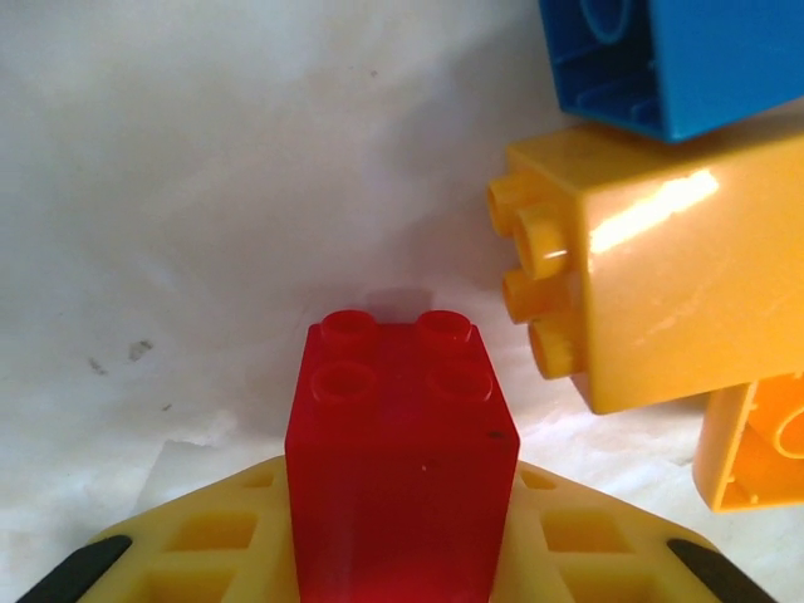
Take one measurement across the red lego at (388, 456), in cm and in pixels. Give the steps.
Physical size: about 3.0 cm
Endpoints: (287, 456), (516, 456)
Size in pixels = 516 - 287 = 229 px
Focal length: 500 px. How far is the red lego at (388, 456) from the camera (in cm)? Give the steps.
Depth = focal length * physical size / size in pixels = 500 * 3.0 / 229 = 6.6 cm
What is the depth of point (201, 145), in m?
0.077
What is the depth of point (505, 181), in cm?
7.1
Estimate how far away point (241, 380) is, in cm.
9.8
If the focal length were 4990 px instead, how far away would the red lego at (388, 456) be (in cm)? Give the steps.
Depth = focal length * physical size / size in pixels = 4990 * 3.0 / 229 = 65.4 cm
